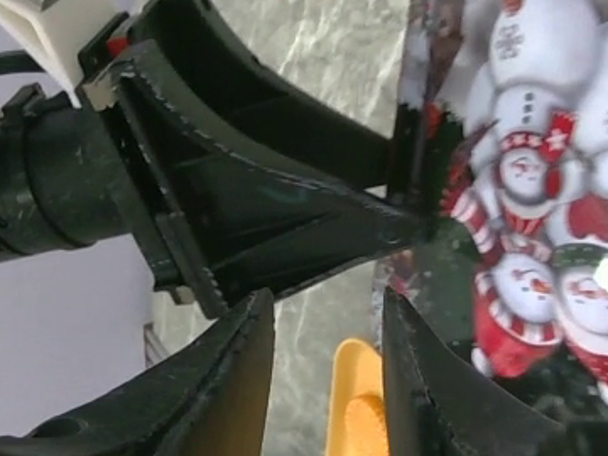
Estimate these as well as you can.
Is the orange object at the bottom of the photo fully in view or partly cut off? It is partly cut off by the bottom edge of the photo.
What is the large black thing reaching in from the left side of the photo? It is a black robot gripper with long jaws.
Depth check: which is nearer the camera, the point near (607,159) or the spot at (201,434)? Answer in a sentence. The spot at (201,434) is in front.
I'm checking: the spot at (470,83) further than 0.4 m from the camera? no
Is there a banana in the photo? No, there is no banana in view.
